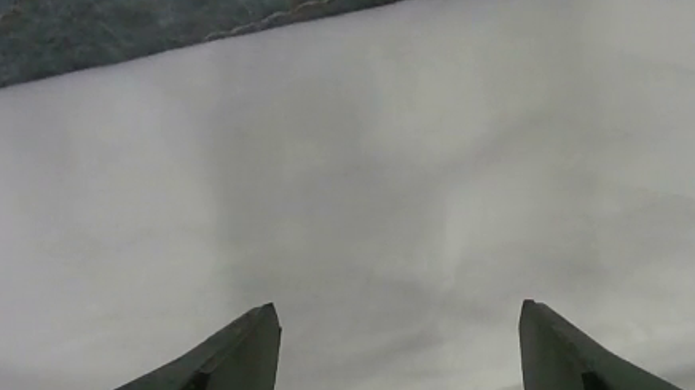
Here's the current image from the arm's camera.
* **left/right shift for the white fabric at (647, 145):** 3.2 in to the right.
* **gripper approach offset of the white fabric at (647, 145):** 2.8 in.
